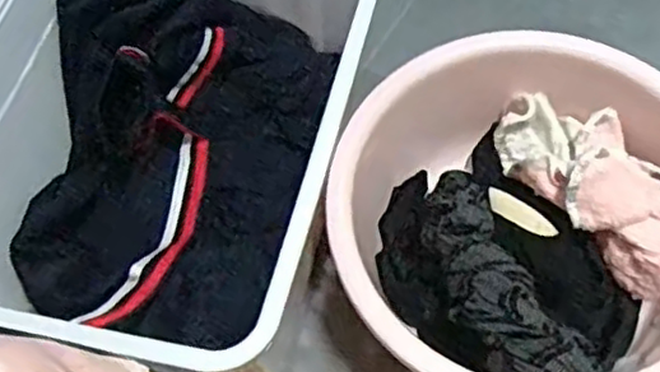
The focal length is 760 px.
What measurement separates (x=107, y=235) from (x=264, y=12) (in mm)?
284

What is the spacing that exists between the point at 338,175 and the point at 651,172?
0.32 metres

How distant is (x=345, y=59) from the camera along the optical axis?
624mm

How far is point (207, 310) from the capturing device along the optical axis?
74.6 cm

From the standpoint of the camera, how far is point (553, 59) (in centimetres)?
77.1

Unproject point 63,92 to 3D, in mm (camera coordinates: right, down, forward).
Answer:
(-257, -91, 752)

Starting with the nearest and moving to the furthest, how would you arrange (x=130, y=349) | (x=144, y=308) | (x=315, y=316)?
(x=130, y=349) < (x=144, y=308) < (x=315, y=316)

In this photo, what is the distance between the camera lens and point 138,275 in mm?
726

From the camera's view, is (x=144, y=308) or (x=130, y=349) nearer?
(x=130, y=349)

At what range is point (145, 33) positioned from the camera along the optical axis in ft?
2.55

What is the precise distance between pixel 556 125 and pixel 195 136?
38.6 centimetres

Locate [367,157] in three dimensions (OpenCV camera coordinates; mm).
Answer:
(39, -29, 777)

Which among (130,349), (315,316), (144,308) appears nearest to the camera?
(130,349)

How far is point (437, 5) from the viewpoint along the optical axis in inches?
38.86

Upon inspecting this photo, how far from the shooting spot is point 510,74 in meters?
0.81

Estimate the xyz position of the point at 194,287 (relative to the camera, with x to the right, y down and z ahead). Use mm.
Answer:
(-130, 98, 746)

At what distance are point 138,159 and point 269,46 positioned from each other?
0.18 meters

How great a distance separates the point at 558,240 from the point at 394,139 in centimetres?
19.6

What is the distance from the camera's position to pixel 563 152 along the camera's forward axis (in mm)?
795

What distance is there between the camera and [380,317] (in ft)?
2.21

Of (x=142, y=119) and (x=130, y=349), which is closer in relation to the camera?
(x=130, y=349)

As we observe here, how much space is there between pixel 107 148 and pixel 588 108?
1.717ft
